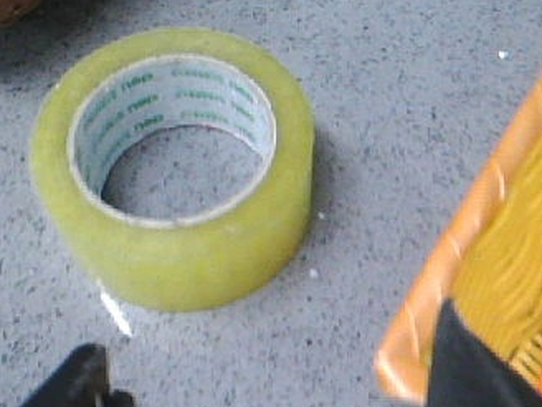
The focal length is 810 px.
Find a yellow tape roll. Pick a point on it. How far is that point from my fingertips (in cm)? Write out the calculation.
Where the fingertips would meet: at (278, 397), depth ~ 11.7 cm
Yellow tape roll: at (151, 81), depth ~ 34.7 cm
Ahead = object depth - fingertip depth = 34.7 - 11.7 = 23.0 cm
Right of the fingertips ~ -4.8 cm
Down from the fingertips ~ -7.1 cm
Distance = sqrt(ahead**2 + right**2 + down**2) = sqrt(23.0**2 + (-4.8)**2 + (-7.1)**2) = 24.5 cm
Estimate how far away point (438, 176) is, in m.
0.356
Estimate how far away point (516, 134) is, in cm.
28.8
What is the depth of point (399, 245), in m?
0.340
